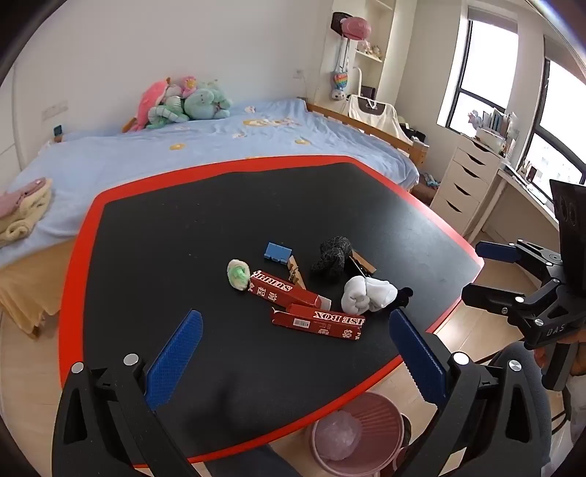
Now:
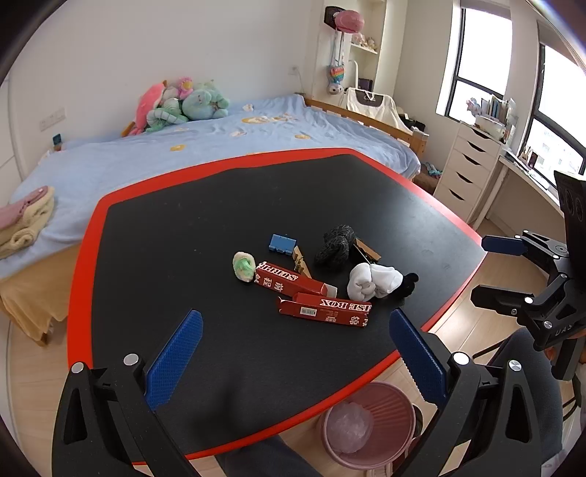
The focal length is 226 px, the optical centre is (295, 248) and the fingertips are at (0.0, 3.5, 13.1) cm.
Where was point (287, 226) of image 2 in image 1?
[283, 233]
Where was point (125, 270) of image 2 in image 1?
[119, 270]
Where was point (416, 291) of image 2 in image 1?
[411, 305]
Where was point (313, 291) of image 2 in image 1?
[307, 303]
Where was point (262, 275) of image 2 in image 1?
[256, 284]
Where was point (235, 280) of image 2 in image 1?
[230, 288]
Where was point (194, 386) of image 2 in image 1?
[187, 391]
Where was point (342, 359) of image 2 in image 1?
[334, 372]
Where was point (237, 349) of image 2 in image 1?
[229, 359]
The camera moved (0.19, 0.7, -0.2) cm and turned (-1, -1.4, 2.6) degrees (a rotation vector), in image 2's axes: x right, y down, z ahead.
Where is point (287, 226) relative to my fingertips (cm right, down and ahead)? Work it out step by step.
In image 1: (283, 233)
Lens distortion: small
Without the rotation = (283, 233) rotated by (1, 1.4, -2.6) degrees = (288, 229)
Parallax in y = 229 - 226 = 3 px, too small to triangulate
Depth: about 33.5 cm
Right of the camera = (x - centre x) * depth / focal length = (287 - 295) * 33.5 / 226 = -1.2 cm
Down from the camera = (y - centre y) * depth / focal length = (226 - 248) * 33.5 / 226 = -3.3 cm
Offset = (right, down, depth) - fingertips = (-1.2, -3.3, 33.5) - (0.0, 3.5, 13.1) = (-1.2, -6.8, 20.4) cm
Between the fingers? no
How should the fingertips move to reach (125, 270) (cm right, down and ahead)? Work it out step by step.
In image 1: (119, 270)
Lens distortion: too large to triangulate
Depth: about 24.1 cm
Right of the camera: about -23.0 cm
Down from the camera: about 2.9 cm
Offset = (right, down, depth) - fingertips = (-23.0, 2.9, 24.1) - (0.0, 3.5, 13.1) = (-23.0, -0.6, 11.0) cm
Between the fingers? no
